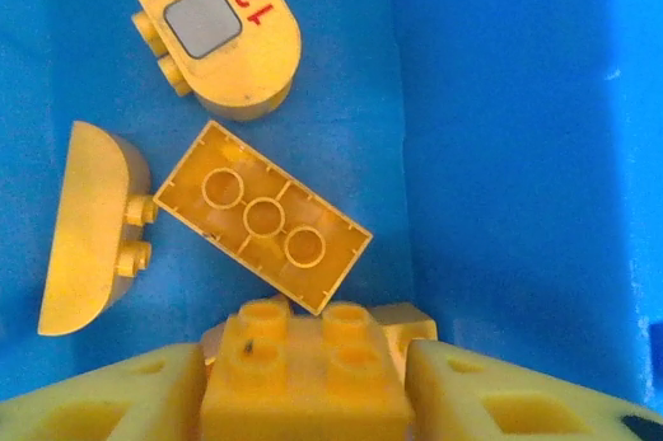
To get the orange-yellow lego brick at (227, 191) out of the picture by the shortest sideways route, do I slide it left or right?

Left.

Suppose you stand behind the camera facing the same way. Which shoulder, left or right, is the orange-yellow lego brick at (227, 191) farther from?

Right.

